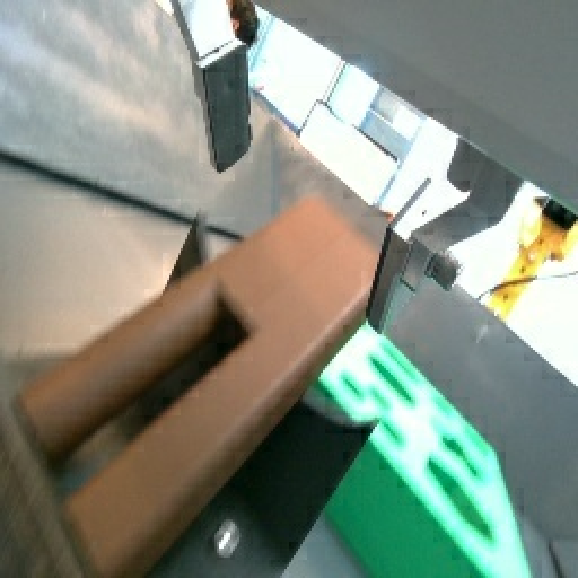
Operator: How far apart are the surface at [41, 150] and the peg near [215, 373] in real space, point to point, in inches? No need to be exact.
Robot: roughly 10 in
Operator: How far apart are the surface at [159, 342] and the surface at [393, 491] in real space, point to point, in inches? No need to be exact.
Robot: roughly 6 in
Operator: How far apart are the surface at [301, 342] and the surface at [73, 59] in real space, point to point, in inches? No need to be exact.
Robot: roughly 12 in
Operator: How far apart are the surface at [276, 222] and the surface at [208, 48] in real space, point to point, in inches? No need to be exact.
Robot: roughly 3 in
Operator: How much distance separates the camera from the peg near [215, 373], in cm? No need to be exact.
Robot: It's roughly 13 cm from the lens.
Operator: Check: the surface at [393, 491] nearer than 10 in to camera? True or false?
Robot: True
